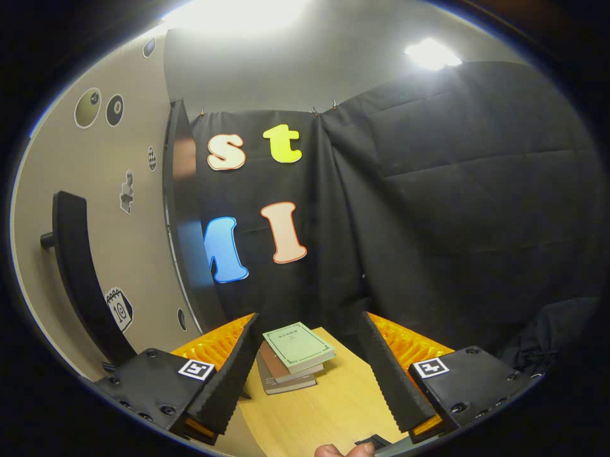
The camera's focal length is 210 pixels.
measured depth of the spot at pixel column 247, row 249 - 87 cm
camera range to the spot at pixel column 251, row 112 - 92 cm
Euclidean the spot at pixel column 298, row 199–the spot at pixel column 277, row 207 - 11 cm
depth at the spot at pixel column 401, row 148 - 64 cm
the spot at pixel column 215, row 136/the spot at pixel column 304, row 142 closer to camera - The spot at pixel column 215, row 136
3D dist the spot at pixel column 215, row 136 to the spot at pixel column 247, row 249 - 65 cm
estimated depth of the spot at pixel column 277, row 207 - 92 cm
